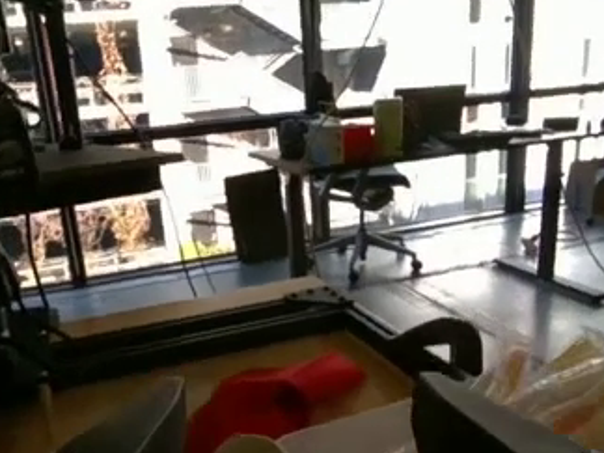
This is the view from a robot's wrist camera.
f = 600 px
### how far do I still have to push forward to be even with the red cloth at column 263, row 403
11.9 in

